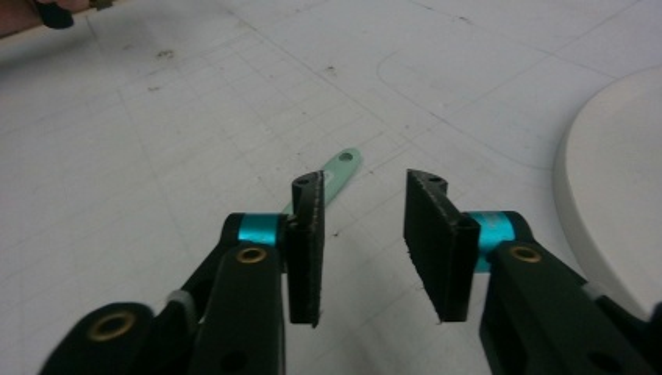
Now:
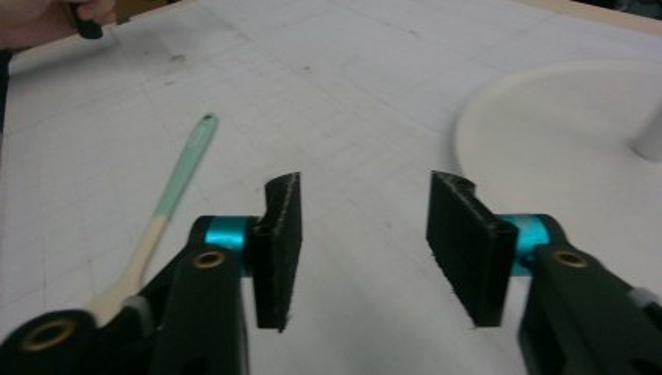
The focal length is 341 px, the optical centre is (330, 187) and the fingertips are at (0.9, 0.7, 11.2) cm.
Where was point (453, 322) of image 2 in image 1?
out of view
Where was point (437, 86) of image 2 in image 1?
[512, 96]
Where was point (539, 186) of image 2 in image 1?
out of view
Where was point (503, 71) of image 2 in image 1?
[602, 73]
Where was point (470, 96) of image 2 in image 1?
[563, 108]
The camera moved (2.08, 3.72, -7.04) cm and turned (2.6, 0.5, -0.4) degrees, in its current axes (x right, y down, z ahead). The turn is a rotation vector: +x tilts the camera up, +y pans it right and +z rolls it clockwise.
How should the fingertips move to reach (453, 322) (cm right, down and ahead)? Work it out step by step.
Same point in image 1: out of view, so can't triangulate
Depth by eye ≈ 14.7 cm
Right of the camera = (x - centre x) · depth / focal length = (453 - 330) · 14.7 / 341 = 5.3 cm
Down from the camera = (y - centre y) · depth / focal length = (322 - 187) · 14.7 / 341 = 5.8 cm
From the fingertips = (right, down, depth) - fingertips = (5.3, 5.8, 14.7) - (0.9, 0.7, 11.2) = (4.4, 5.1, 3.5) cm
Would closing now pinch that exact spot? no
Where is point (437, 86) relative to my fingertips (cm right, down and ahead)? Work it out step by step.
Same point in image 1: (512, 96)
Lens distortion: small
Without the rotation = (512, 96) rotated by (-2.6, -0.5, 0.4) degrees = (507, 114)
Disparity in x = 507 - 437 = 70 px
Pixels from centre = 507 - 330 = 177 px
Depth = (focal length · move right - pixels from centre · move ahead) / disparity = (341 · 2.08 - 177 · (-7.04)) / 70 = (709.28 - (-1246.08)) / 70 = 1955.36 / 70 = 27.9 cm
Right of the camera = (x - centre x) · depth / focal length = (437 - 330) · 27.9 / 341 = 8.8 cm
Down from the camera = (y - centre y) · depth / focal length = (86 - 187) · 27.9 / 341 = -8.3 cm
From the fingertips = (right, down, depth) - fingertips = (8.8, -8.3, 27.9) - (0.9, 0.7, 11.2) = (7.9, -9.0, 16.7) cm
Would closing now pinch that exact spot? no
